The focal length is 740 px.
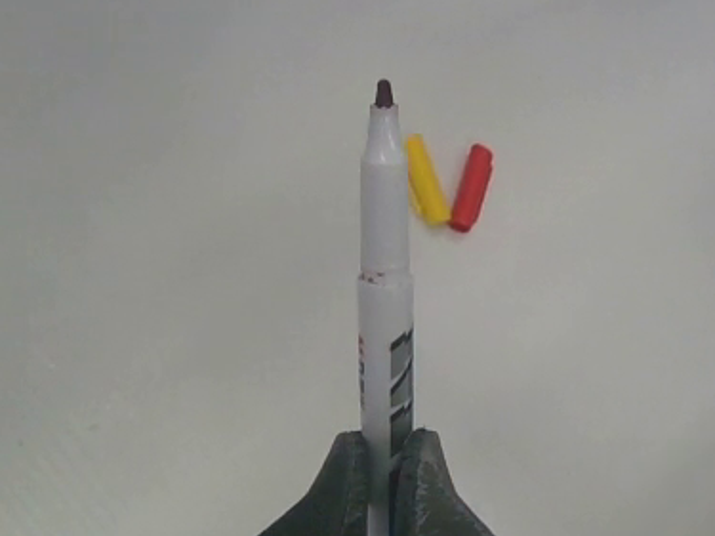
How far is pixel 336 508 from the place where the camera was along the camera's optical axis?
0.101 metres

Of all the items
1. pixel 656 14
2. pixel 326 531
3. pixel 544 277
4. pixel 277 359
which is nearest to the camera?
pixel 326 531

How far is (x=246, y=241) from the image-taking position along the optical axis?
1.009ft

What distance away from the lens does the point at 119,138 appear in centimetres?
29.9

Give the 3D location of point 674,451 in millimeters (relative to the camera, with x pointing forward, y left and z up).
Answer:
(364, -164, -95)

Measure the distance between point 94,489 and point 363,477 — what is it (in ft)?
0.600

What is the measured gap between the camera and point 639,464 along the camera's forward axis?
1.162 ft

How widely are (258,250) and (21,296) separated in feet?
0.287

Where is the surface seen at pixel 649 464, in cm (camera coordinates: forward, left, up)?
(35.6, -14.7, -9.9)

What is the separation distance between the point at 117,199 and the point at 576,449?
231 millimetres

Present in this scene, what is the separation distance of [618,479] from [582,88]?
206mm

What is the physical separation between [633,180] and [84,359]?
0.287 meters

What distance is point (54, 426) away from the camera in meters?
0.266

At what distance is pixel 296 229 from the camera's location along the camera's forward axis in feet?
1.040

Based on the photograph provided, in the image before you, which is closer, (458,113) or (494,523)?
(494,523)

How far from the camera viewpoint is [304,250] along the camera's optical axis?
1.036 ft

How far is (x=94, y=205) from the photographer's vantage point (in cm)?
28.9

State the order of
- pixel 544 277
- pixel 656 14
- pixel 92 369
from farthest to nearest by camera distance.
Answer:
1. pixel 656 14
2. pixel 544 277
3. pixel 92 369

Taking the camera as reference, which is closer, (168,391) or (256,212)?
(168,391)

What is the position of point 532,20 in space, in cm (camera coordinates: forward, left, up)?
(39.3, -9.3, 13.0)

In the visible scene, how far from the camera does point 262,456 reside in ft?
0.948

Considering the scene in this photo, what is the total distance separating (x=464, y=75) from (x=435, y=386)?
0.154m
